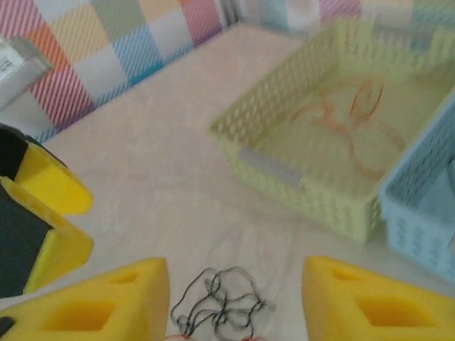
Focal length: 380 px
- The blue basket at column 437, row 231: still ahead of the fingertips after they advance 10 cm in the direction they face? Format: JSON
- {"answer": true}
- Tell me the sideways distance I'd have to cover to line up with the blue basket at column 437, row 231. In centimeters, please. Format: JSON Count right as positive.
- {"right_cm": 15.1}
